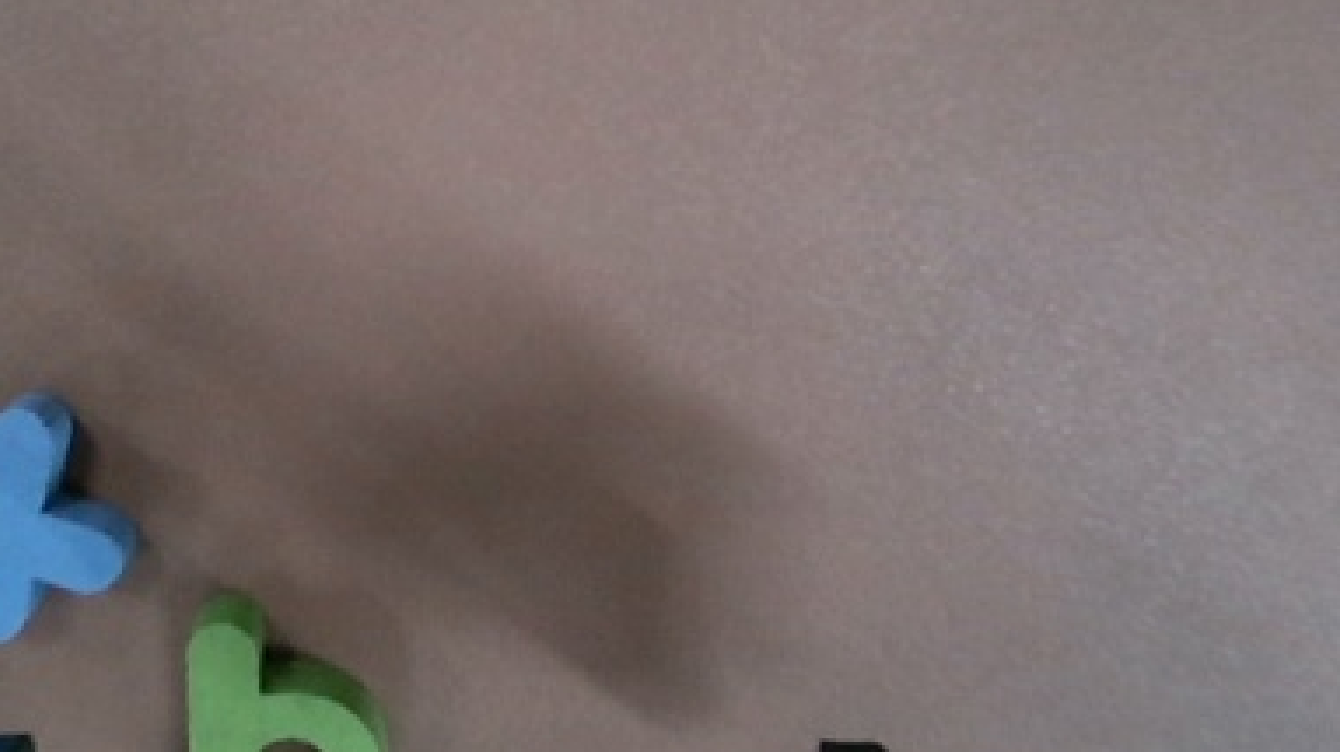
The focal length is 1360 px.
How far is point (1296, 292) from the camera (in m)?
0.160
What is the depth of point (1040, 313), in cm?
16.0
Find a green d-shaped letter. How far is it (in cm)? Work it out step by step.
Position in the image: (257, 704)
Endpoints: (190, 729), (383, 729)
Size in the image = 383 - 190 = 193 px
Real size ≈ 2.3 cm
Distance = focal length × real size / size in the image = 1360 × 2.3 / 193 = 16.2 cm
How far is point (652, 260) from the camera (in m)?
0.158
